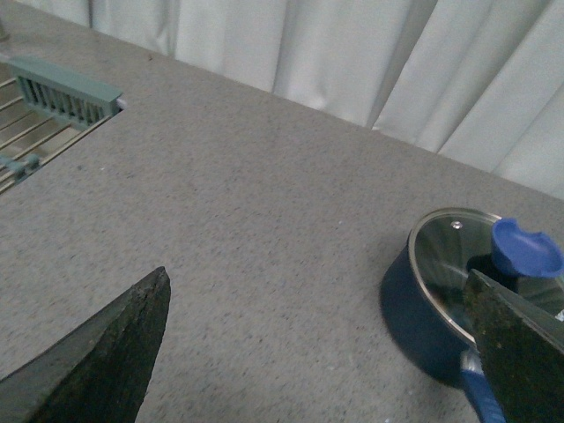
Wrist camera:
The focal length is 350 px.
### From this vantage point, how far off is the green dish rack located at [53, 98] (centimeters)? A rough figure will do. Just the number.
57

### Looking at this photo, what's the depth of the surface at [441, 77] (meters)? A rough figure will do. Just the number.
0.54

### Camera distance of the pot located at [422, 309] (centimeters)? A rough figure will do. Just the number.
30

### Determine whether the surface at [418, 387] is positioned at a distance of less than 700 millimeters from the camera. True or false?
True

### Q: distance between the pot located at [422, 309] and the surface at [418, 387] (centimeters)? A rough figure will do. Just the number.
8

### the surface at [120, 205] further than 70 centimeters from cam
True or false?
False

